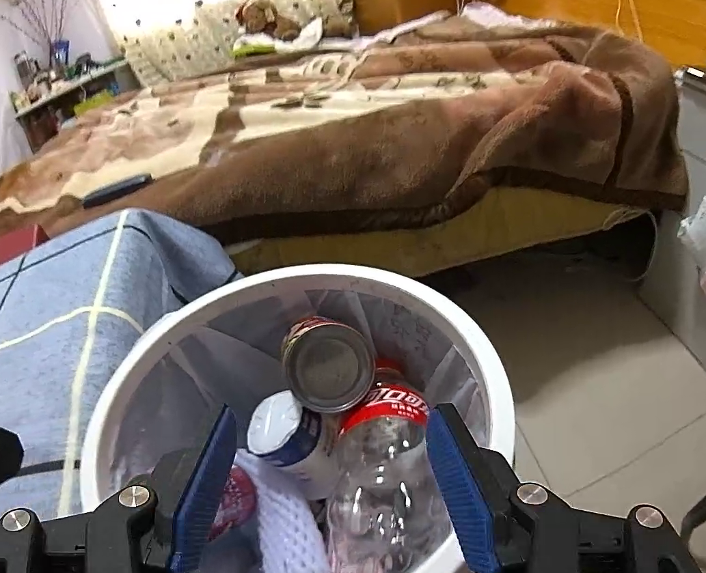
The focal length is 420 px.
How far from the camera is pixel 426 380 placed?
28.0cm

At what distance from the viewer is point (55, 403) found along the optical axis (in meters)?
0.23

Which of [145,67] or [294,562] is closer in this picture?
[294,562]

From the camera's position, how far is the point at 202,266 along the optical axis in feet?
1.65

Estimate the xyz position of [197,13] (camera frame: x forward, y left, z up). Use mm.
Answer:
(2053, 913, 1692)

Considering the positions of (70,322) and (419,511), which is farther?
(70,322)

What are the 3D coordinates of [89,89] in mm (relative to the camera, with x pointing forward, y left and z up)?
(1885, 1483, 1170)

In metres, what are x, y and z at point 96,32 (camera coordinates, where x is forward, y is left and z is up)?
(1.892, 1.542, 1.612)

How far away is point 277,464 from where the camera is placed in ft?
0.79

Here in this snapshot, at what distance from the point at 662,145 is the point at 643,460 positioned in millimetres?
592

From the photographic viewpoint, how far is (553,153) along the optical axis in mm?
639

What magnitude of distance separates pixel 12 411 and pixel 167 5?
263.9 centimetres

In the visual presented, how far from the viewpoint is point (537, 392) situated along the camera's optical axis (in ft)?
2.43

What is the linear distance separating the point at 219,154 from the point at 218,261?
0.851ft

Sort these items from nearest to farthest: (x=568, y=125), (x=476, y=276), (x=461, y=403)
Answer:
(x=461, y=403), (x=568, y=125), (x=476, y=276)

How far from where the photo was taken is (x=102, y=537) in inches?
2.21

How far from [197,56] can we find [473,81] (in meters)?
2.10

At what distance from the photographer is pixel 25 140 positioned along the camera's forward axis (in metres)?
1.81

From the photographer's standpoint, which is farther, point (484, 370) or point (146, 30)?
point (146, 30)

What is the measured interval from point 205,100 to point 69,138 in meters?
0.56

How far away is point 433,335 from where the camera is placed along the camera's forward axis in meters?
0.26

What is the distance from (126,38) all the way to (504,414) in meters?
2.75

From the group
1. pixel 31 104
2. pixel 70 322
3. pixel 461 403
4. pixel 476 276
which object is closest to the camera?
pixel 461 403
